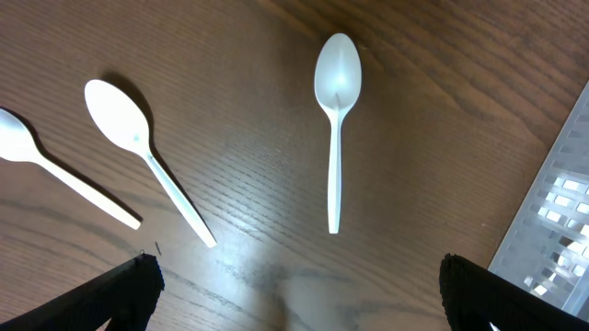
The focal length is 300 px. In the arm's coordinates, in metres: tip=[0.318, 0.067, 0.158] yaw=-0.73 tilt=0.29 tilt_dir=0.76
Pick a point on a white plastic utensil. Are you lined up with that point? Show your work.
White plastic utensil: at (338, 69)
Spot straight below the gripper: (290, 171)
Error right in the image ≈ 0.037 m
Error up in the image ≈ 0.086 m
Image right, in the arm's axes = (cos(yaw), sin(yaw)) = (cos(-0.73), sin(-0.73)) = (0.745, -0.667)
Image up, in the arm's axes = (-sin(yaw), cos(yaw)) = (0.667, 0.745)
Move = error right * image right + error up * image up = 0.037 * (0.745, -0.667) + 0.086 * (0.667, 0.745) = (0.085, 0.039) m
New position = tip + move = (0.318, 0.067) + (0.085, 0.039) = (0.403, 0.106) m
Distance to move = sqrt(0.085^2 + 0.039^2) = 0.094 m
Lined up (within 0.02 m)? 0.094 >= 0.02, so no
